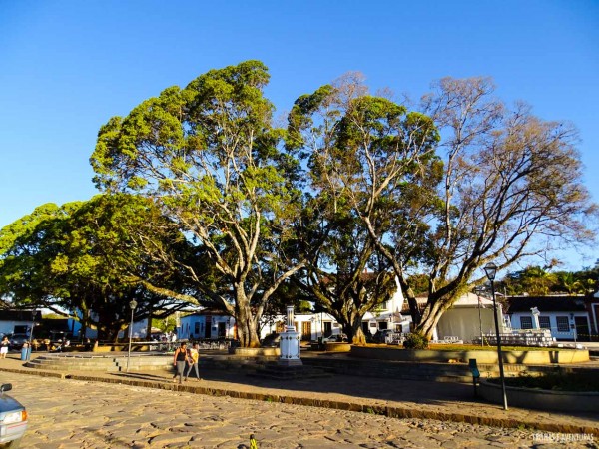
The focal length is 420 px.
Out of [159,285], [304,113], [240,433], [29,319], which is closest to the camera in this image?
[240,433]

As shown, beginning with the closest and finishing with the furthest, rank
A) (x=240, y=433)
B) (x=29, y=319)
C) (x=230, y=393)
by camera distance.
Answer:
(x=240, y=433) → (x=230, y=393) → (x=29, y=319)

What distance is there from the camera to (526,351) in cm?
1510

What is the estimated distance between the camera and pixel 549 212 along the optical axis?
16234 millimetres

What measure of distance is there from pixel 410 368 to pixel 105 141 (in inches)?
698

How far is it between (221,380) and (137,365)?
6.99 metres

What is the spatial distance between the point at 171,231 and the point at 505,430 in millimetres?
18850

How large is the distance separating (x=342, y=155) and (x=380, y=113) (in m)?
2.87

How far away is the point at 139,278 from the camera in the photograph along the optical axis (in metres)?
24.6

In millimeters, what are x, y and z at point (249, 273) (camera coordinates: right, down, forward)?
(-3333, 3267, 27984)

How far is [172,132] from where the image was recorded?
2069 centimetres

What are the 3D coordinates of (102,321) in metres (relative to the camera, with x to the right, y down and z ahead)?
(-16.16, 7.98, 34.69)

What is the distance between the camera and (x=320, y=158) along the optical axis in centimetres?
2298

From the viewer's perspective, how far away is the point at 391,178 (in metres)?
22.7

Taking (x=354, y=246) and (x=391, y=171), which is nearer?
(x=391, y=171)

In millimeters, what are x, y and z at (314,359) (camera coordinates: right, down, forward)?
(753, 6586, 20609)

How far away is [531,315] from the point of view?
37469 mm

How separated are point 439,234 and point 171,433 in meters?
17.9

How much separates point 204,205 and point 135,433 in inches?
611

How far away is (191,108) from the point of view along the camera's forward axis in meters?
22.4

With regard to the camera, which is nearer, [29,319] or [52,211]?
[52,211]

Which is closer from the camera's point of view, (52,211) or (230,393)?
(230,393)

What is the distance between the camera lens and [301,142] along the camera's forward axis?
78.0 feet
